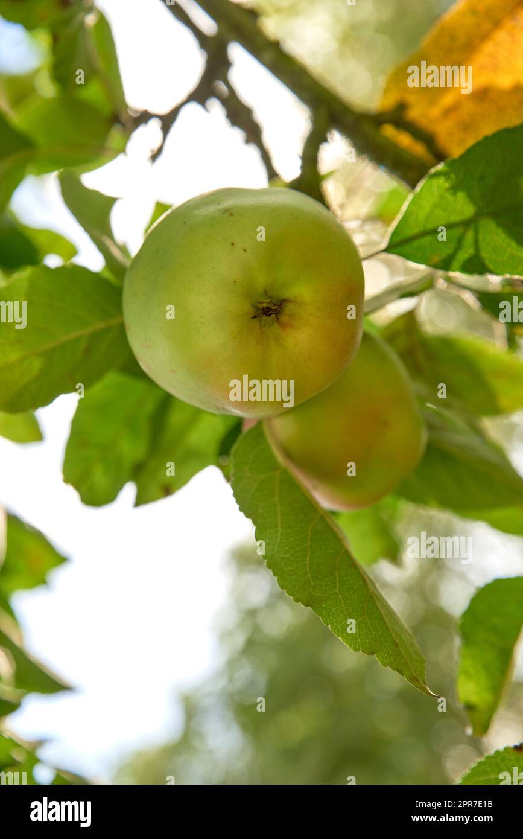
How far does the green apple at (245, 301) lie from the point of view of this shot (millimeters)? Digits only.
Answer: 321
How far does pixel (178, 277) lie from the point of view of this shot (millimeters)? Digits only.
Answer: 321
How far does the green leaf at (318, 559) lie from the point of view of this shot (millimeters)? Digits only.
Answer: 360
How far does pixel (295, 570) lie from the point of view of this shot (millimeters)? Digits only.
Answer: 357
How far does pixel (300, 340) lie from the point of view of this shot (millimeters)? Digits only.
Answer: 328
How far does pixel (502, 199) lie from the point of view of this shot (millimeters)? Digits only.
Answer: 364
